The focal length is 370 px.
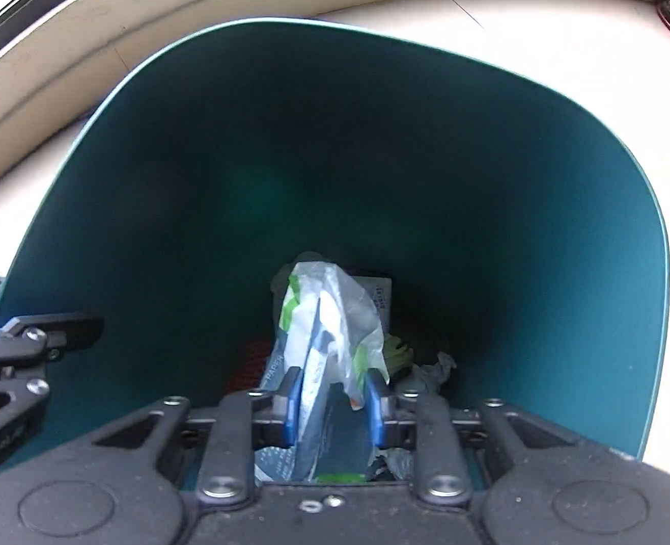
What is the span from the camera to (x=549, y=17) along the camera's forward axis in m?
0.64

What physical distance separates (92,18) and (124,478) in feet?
2.57

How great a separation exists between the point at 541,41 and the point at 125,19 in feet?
2.64

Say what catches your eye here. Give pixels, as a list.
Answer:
- plastic packet [329,329]

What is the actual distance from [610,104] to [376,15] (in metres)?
0.48

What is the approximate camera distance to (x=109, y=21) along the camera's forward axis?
0.52m

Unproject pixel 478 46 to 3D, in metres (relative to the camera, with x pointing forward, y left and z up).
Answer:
(0.591, -0.264, 0.418)

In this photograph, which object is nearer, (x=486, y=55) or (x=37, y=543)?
(x=37, y=543)

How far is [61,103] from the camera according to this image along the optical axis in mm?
608

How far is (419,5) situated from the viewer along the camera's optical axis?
2.152 ft

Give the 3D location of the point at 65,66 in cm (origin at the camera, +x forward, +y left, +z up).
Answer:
(54.4, 52.0, 41.5)

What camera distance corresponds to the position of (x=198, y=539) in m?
0.04

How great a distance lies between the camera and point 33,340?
118mm

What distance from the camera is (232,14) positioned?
2.064 ft

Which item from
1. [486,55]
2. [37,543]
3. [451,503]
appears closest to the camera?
[37,543]

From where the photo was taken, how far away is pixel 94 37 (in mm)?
528

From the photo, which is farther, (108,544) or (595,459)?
(595,459)

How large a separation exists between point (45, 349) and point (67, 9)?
0.70 metres
